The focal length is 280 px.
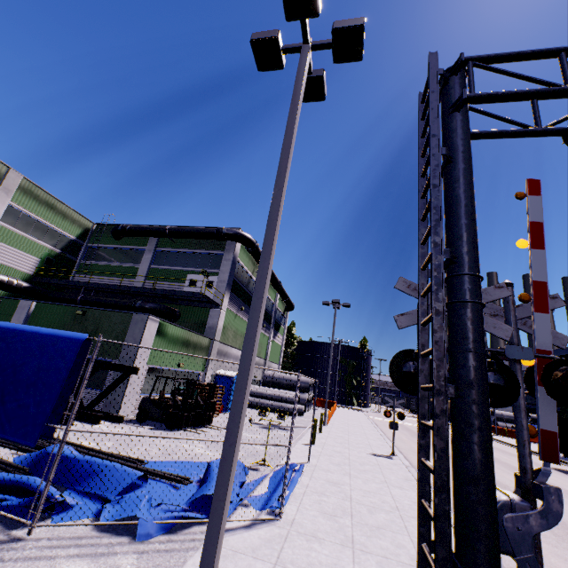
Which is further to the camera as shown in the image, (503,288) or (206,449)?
(206,449)

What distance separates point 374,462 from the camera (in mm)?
12602

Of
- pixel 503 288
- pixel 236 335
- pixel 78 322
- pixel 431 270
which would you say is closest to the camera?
pixel 431 270

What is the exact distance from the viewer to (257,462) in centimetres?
1016

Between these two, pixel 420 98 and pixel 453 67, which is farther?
pixel 420 98

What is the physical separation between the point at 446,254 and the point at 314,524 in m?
6.20

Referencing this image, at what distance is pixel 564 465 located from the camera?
23672mm

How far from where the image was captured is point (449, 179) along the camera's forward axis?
4688mm

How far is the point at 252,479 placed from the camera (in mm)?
8586

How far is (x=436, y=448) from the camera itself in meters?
3.24

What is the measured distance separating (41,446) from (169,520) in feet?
17.5

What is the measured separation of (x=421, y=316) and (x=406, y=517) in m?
6.17

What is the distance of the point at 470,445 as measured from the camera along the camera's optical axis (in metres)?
3.37

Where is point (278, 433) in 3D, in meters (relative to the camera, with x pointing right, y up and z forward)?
(-0.34, -8.73, 16.58)

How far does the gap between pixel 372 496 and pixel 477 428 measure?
265 inches

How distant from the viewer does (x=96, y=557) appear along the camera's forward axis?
170 inches

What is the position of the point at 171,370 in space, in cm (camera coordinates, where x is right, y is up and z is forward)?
(-700, -539, 1770)

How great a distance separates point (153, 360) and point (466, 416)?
15.8 m

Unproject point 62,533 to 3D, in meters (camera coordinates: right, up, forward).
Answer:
(-3.69, -4.16, 4.73)

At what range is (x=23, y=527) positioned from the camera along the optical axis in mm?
4727

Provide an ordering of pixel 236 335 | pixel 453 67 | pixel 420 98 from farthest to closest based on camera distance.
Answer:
pixel 236 335 > pixel 420 98 > pixel 453 67

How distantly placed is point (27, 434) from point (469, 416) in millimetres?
6925

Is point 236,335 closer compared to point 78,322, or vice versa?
point 78,322
